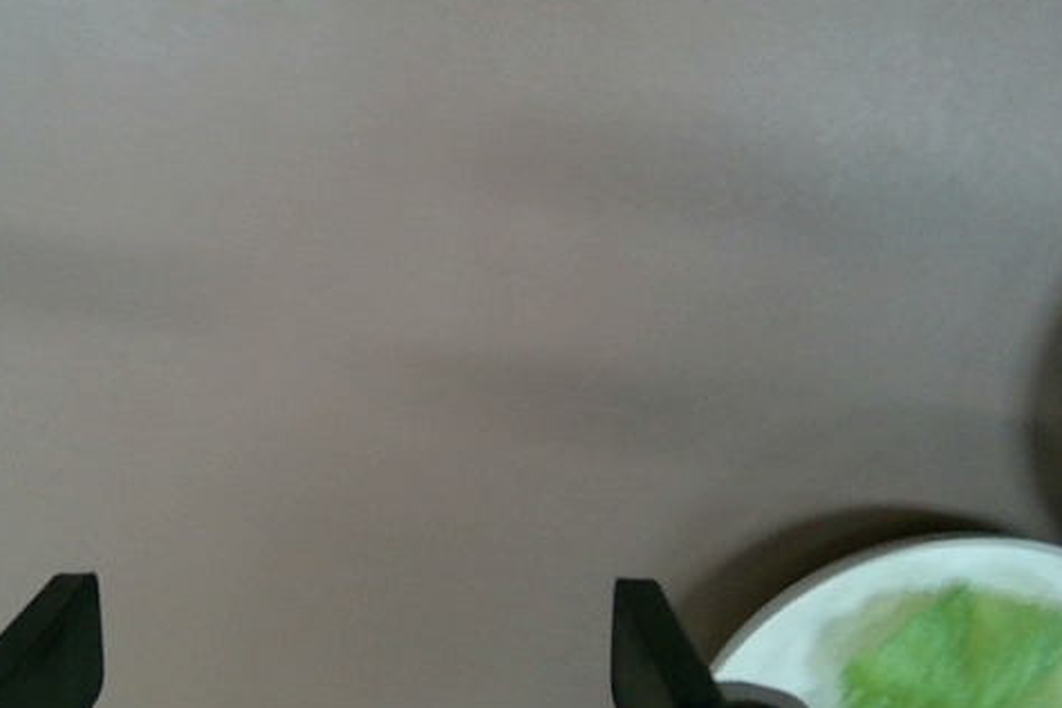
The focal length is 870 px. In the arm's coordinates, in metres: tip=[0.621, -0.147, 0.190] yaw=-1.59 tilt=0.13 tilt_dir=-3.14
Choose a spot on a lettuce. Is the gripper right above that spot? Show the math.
Lettuce: at (964, 671)
Where the gripper would land: (383, 347)
Offset right in the picture: about 0.248 m
Offset up in the picture: about -0.147 m
Picture right, in the arm's axes = (cos(yaw), sin(yaw)) = (cos(-1.59), sin(-1.59)) = (-0.019, -1.000)
Picture up, in the arm's axes = (-sin(yaw), cos(yaw)) = (1.000, -0.019)
Move = offset right * picture right + offset up * picture up = 0.248 * (-0.019, -1.000) + (-0.147) * (1.000, -0.019) = (-0.152, -0.245) m
Goal = tip + move = (0.621, -0.147) + (-0.152, -0.245) = (0.469, -0.392) m
Length of the move = sqrt((-0.152)^2 + (-0.245)^2) = 0.288 m
Lined up (within 0.02 m)? 0.288 >= 0.02, so no
